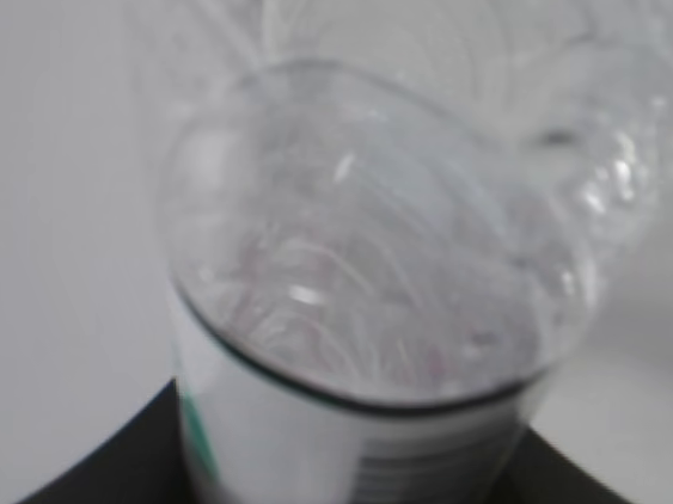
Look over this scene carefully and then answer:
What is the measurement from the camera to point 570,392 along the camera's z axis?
1.021 ft

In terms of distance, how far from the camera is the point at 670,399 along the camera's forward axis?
263 mm

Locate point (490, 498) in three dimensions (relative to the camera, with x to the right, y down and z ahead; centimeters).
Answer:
(1.8, 2.9, 7.3)

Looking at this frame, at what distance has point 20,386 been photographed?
283 millimetres

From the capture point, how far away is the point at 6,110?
0.960 ft

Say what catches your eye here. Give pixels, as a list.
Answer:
- clear bottle [378, 299]

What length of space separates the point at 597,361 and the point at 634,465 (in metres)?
0.052

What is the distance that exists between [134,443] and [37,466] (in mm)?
238

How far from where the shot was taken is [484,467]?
0.261 ft

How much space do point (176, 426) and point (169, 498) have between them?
17 millimetres

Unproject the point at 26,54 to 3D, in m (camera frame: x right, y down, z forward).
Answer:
(-0.160, -0.102, 0.297)

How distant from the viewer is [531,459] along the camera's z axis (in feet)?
0.267

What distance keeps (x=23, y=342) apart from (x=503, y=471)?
0.892 ft

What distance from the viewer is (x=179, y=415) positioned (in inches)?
3.52

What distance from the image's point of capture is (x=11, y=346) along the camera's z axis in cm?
28.5
